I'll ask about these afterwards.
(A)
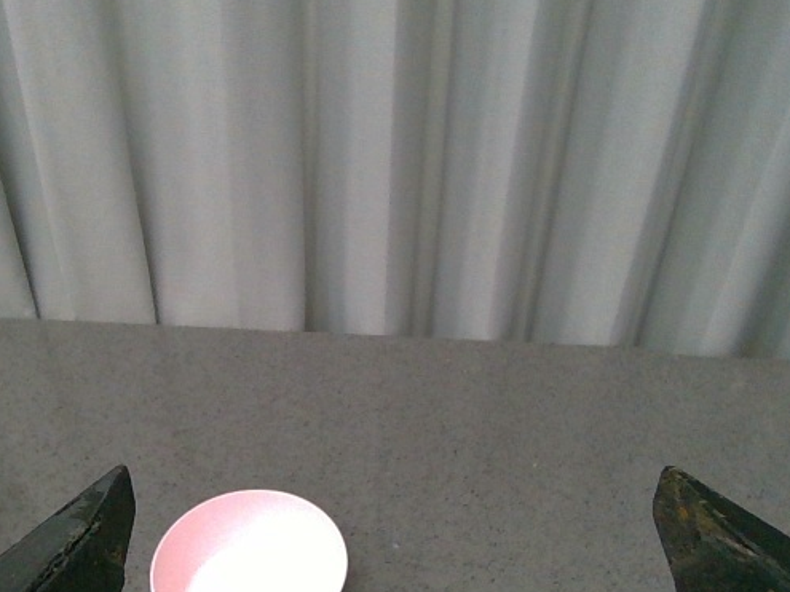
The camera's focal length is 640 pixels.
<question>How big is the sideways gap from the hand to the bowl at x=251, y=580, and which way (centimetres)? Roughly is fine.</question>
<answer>left 6</answer>
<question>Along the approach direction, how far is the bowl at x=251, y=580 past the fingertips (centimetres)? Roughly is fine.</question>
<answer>22</answer>
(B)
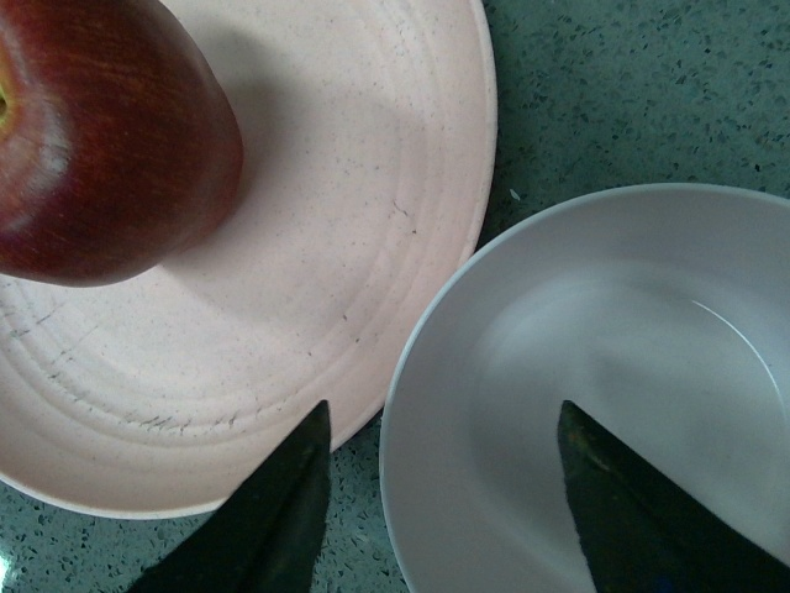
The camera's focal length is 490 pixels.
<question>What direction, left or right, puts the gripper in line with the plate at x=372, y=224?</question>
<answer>left</answer>
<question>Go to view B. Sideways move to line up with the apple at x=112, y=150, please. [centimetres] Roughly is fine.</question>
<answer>left 7</answer>
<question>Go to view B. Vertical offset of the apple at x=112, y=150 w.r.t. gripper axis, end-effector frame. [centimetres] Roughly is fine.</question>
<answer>up 4</answer>
